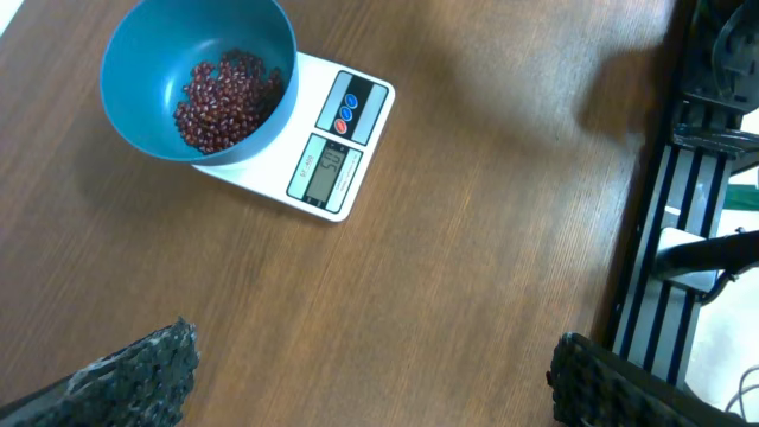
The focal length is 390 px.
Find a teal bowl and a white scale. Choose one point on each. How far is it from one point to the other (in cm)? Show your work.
Teal bowl: pixel (174, 33), depth ≈ 36.1 cm
White scale: pixel (306, 171), depth ≈ 37.5 cm
Gap across the image ≈ 17.8 cm
Depth gap = 37.5 - 36.1 = 1.4 cm
Straight-line distance = sqrt(gap across the image^2 + depth gap^2) = sqrt(17.8^2 + 1.4^2) = 17.9 cm
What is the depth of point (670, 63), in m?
0.40
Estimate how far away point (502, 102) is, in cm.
39.9
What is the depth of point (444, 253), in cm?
37.0
